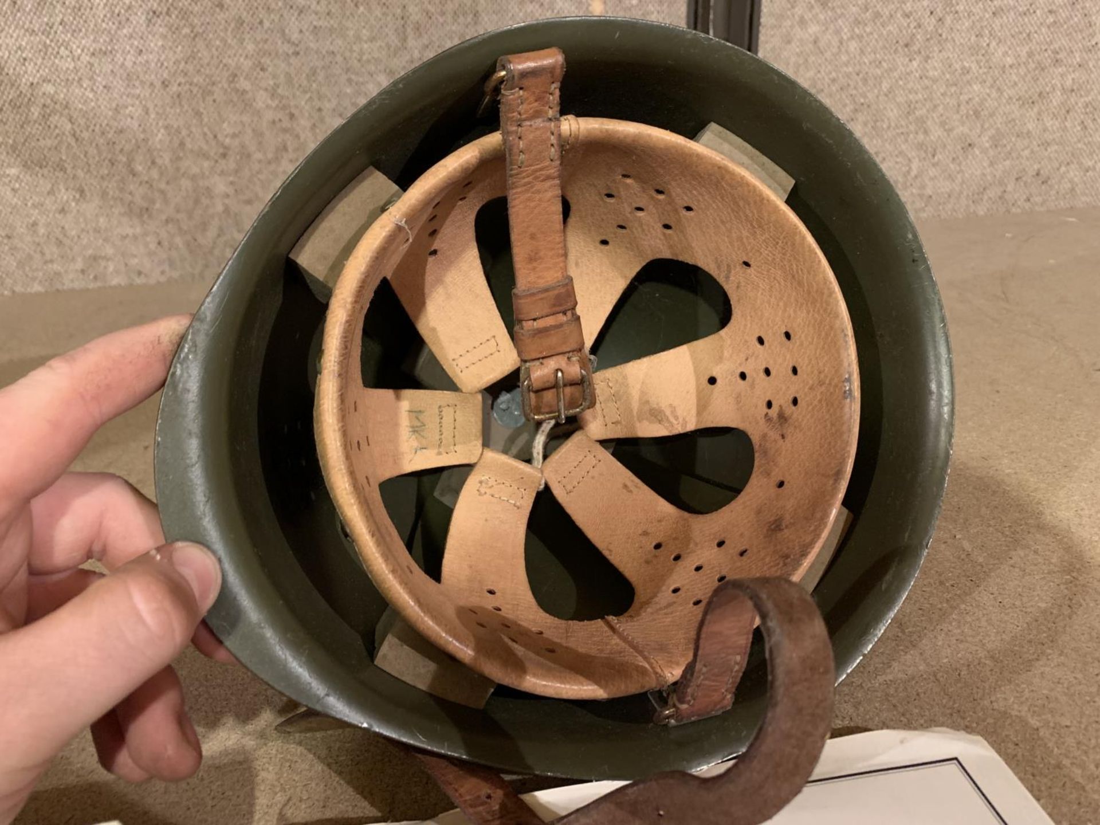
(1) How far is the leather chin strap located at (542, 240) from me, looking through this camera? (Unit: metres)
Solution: 0.425
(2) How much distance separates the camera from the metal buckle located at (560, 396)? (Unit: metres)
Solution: 0.461
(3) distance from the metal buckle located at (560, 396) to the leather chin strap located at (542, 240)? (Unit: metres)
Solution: 0.063
